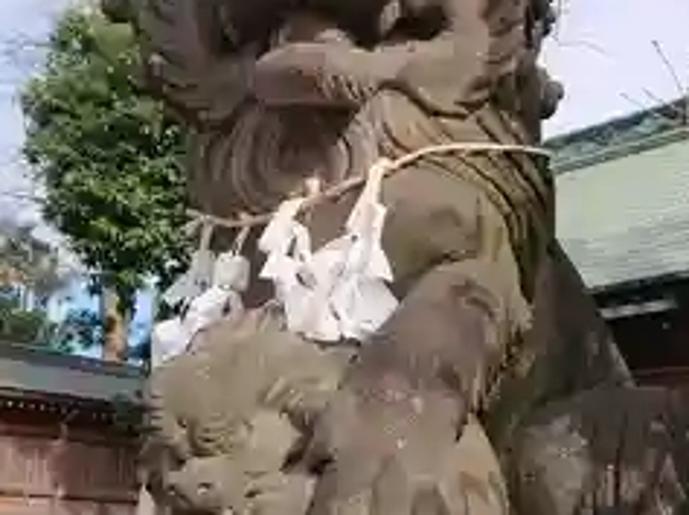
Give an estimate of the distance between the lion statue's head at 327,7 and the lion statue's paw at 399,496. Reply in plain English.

The distance is about 0.75 meters.

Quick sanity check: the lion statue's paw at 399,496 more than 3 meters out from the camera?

No.

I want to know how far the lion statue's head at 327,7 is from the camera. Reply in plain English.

Maybe 2.43 meters.

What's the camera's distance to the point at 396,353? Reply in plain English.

About 2.20 meters.

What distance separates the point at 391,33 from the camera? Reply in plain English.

The depth is 2.46 meters.

